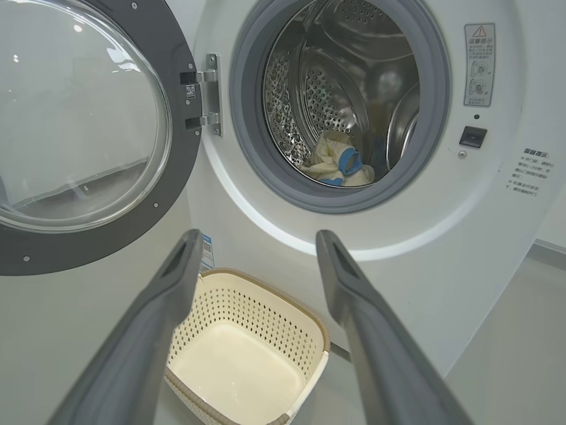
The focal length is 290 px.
From where this photo was taken, how far away is the point at <346, 268>? [centimetres]
9.6 cm

What distance is the point at <528, 276> from the camera at? [centimetres]
86.6 cm

Find the distance between the point at <260, 370> and the camera. [centimetres]
53.1 cm

camera distance: the point at <178, 382> less than the point at <329, 128>? Yes or no?
yes

